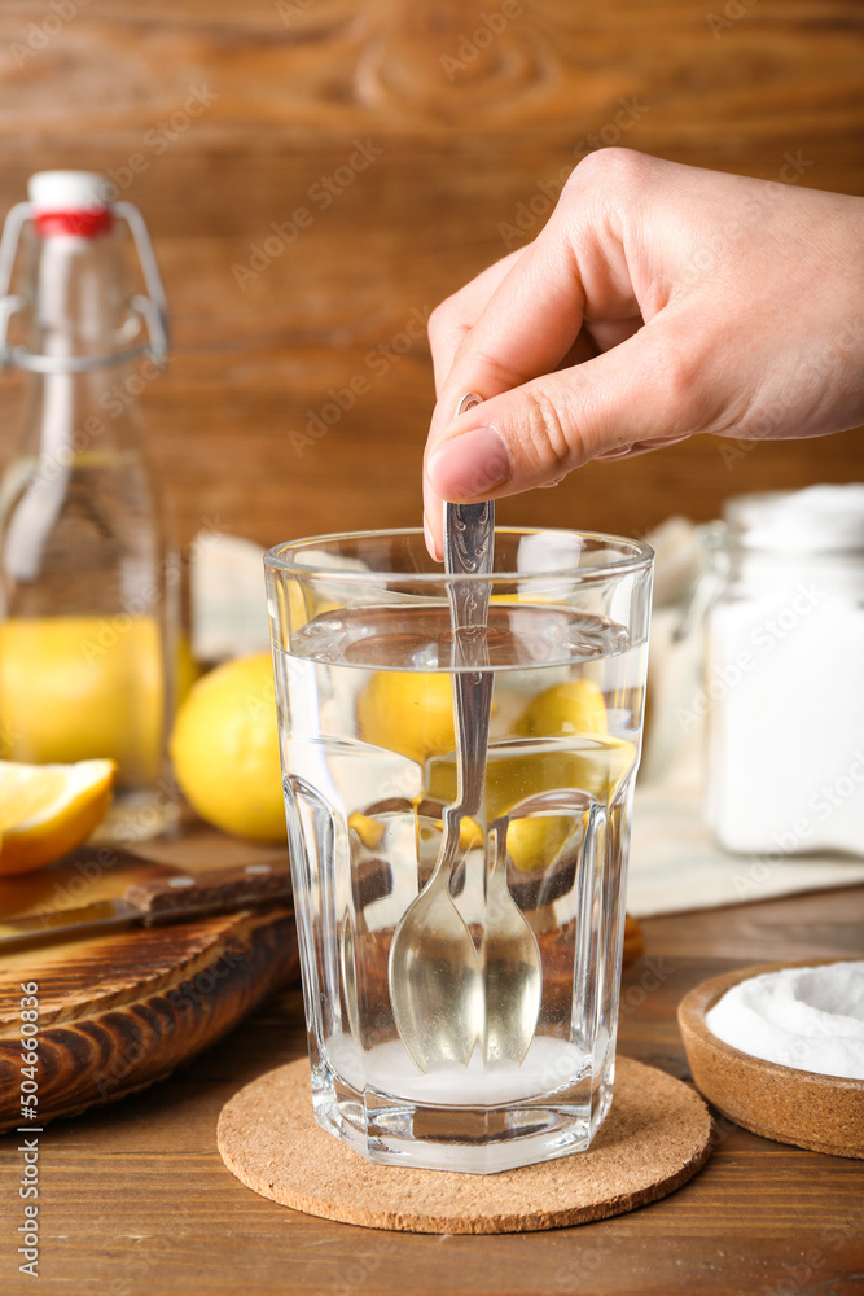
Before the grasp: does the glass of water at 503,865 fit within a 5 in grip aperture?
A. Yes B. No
A. Yes
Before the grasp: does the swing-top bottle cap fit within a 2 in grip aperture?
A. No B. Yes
B. Yes
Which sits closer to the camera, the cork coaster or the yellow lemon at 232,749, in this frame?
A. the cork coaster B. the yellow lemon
A. the cork coaster
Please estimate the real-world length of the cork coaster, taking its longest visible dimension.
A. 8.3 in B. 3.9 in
B. 3.9 in
